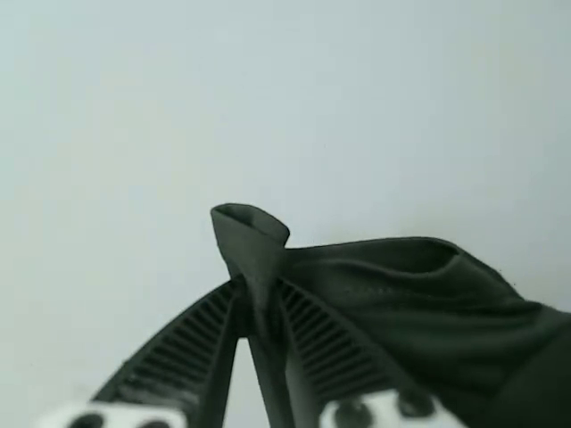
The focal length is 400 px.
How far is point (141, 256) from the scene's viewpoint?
0.983 ft

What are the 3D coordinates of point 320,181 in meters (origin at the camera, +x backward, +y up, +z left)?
(-0.307, 0.026, -0.028)

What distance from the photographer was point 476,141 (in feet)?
1.060

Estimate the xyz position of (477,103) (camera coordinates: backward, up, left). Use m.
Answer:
(-0.322, 0.088, -0.154)

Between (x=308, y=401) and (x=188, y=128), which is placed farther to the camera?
(x=188, y=128)

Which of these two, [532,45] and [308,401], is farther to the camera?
[532,45]

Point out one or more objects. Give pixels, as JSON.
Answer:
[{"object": "shirt", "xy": [393, 285]}]

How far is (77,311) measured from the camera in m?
0.300

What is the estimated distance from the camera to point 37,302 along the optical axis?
29.5 cm

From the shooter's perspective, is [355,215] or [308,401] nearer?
[308,401]

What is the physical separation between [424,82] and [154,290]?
0.859 feet

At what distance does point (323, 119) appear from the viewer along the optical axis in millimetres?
308

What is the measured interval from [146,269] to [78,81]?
0.469 feet

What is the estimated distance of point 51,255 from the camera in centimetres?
29.2

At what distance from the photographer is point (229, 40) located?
0.972 ft

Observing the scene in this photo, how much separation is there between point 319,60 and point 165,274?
0.654ft

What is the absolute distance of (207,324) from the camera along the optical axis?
0.104 metres

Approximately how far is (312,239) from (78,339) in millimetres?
193
